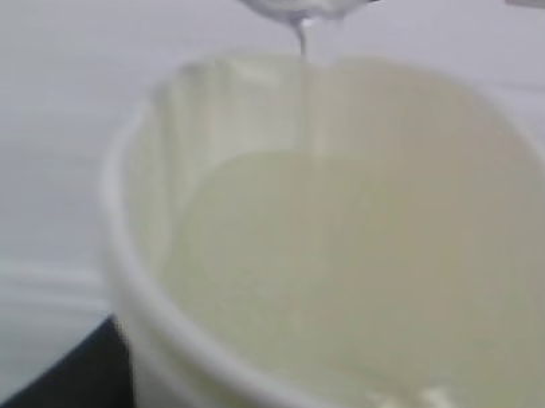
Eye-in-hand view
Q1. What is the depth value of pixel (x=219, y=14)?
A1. I'd estimate 39.7 centimeters.

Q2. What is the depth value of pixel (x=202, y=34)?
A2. I'd estimate 37.3 centimeters.

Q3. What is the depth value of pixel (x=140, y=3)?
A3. I'd estimate 40.2 centimeters.

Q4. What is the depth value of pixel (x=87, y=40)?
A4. I'd estimate 35.6 centimeters.

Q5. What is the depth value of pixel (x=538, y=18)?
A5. I'd estimate 42.5 centimeters.

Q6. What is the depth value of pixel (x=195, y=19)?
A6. I'd estimate 38.9 centimeters.

